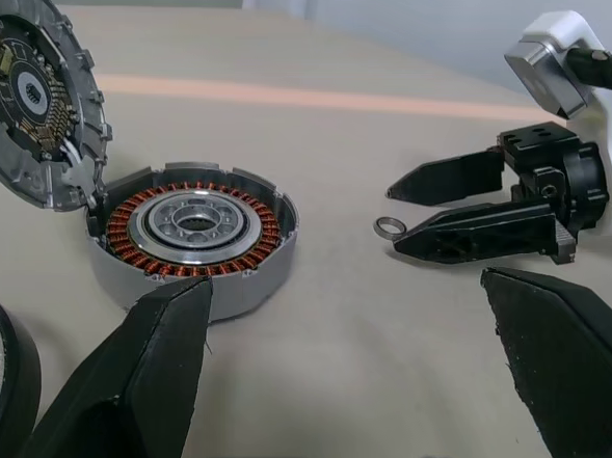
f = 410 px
Estimate the camera's range to the surface at [151, 190].
1) 10.4 centimetres
2) 18.0 centimetres
2)
Can you tell how far the surface at [264, 318] is from the camera?
1) 9.3 centimetres
2) 16.2 centimetres
2)
Is the camera closer to the surface at [176, 438] than to the housing at [192, 231]?
1) Yes
2) No
1)
How far apart are the surface at [136, 409] and the surface at [176, 438] in real space, point to point, in centimeters?
1.9 centimetres.
checking depth order, the surface at [123, 351] or the surface at [375, 253] nearer the camera?
1) the surface at [375, 253]
2) the surface at [123, 351]
2)
What is the true 3D distance from the housing at [192, 231] to the surface at [375, 253]?
1) 2.1 centimetres
2) 1.0 centimetres
3) 9.6 centimetres
4) 4.4 centimetres
3)
